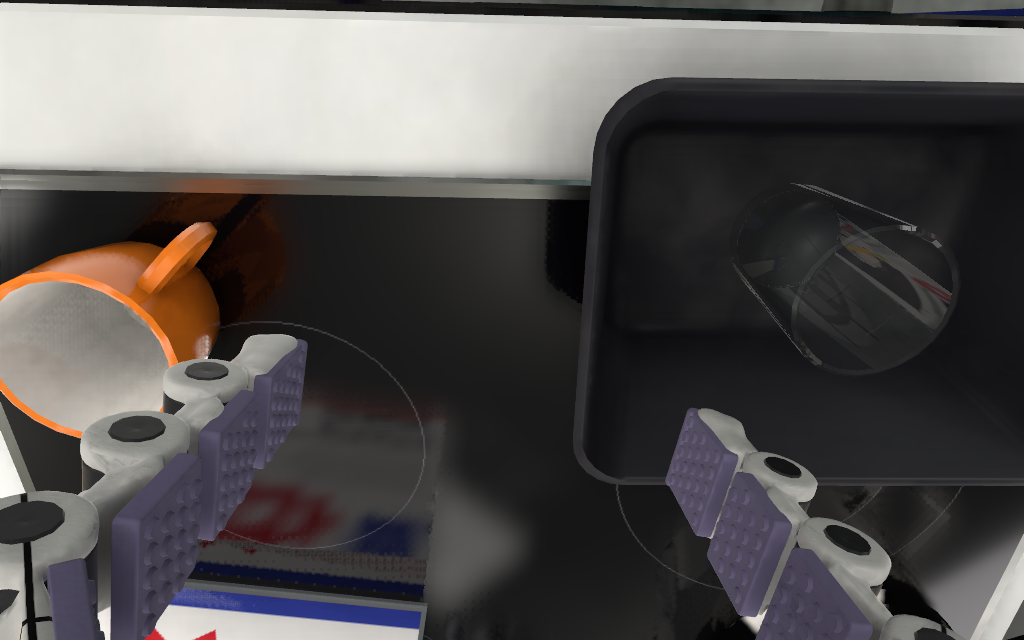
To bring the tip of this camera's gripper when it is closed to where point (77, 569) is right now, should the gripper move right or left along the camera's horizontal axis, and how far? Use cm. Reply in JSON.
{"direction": "left", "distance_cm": 4.7}

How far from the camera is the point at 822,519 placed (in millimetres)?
115

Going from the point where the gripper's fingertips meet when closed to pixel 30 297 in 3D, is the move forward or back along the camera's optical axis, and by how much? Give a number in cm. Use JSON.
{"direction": "forward", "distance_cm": 9.1}

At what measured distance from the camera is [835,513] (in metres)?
0.35

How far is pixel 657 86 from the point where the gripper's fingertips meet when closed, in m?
0.10

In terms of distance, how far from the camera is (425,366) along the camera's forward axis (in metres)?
0.30

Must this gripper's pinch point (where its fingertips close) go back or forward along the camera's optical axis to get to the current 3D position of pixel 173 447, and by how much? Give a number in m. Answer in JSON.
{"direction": "back", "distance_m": 0.051}

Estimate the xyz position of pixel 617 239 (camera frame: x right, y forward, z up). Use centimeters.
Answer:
(4.7, 27.2, 3.6)

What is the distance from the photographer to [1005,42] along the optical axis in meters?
0.25

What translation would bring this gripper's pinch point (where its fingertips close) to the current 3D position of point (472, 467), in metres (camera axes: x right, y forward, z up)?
(-0.017, 0.184, -0.053)

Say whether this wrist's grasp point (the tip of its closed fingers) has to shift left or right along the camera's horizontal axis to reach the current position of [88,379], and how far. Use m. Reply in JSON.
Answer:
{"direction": "left", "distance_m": 0.177}

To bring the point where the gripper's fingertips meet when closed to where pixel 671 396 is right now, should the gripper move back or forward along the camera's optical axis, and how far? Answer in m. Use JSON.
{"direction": "forward", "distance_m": 0.109}

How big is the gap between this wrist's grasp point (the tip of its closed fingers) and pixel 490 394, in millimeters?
165

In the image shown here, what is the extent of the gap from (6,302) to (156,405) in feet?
0.21

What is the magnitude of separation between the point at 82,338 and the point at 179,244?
0.286ft

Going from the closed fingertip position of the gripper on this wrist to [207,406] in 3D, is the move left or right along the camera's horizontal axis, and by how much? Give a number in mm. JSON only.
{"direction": "left", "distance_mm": 51}

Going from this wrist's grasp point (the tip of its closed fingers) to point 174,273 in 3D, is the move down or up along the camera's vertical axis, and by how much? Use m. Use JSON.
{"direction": "up", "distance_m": 0.044}

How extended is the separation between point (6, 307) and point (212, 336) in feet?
0.23

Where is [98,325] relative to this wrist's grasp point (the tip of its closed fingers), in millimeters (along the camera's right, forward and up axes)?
(-182, 128, 24)

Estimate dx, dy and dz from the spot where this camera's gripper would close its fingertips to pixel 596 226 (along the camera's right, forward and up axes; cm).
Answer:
(2.9, 3.5, 5.4)
